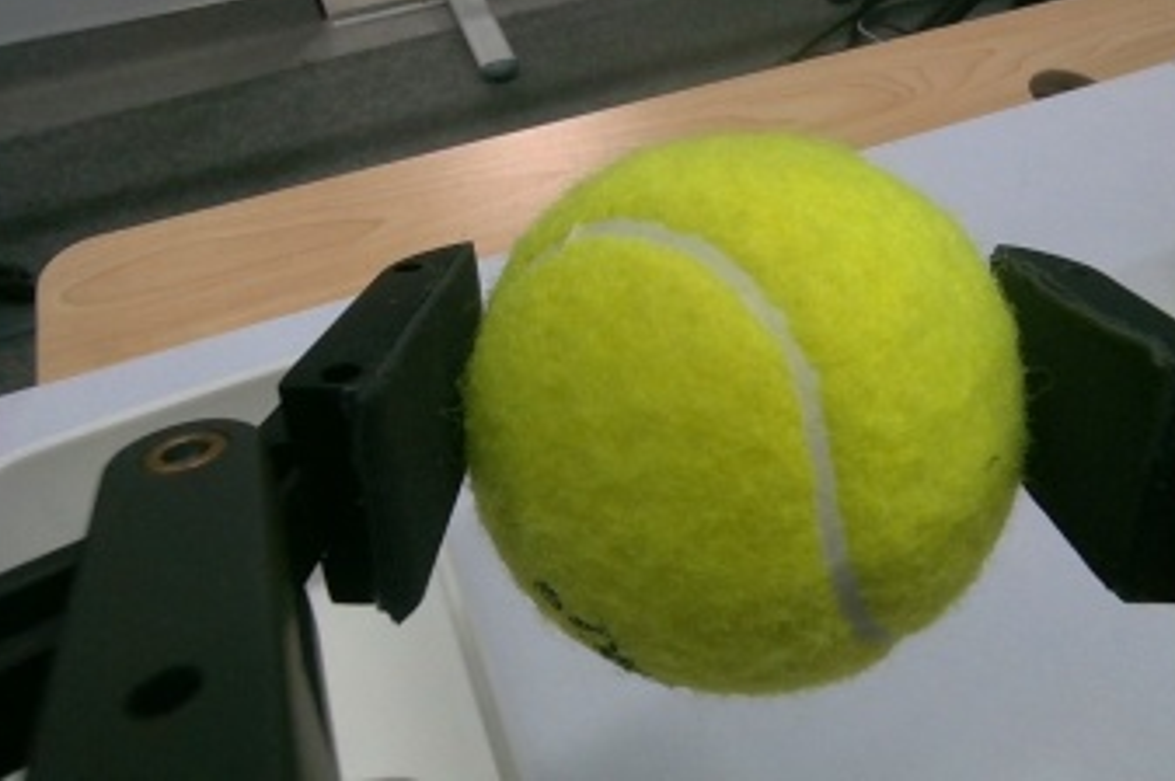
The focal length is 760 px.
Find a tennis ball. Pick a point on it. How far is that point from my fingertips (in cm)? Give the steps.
Where the fingertips would meet: pixel (716, 329), depth ≈ 10.8 cm
Tennis ball: pixel (747, 371), depth ≈ 7.5 cm
Ahead = object depth − fingertip depth = 7.5 − 10.8 = -3.3 cm
Right of the fingertips ≈ 0.2 cm
Down from the fingertips ≈ 0.5 cm
Total distance = √(ahead² + right² + down²) = √((-3.3)² + 0.2² + 0.5²) = 3.3 cm
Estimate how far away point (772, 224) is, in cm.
7.9
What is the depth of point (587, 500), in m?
0.082
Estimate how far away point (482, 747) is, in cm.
22.6
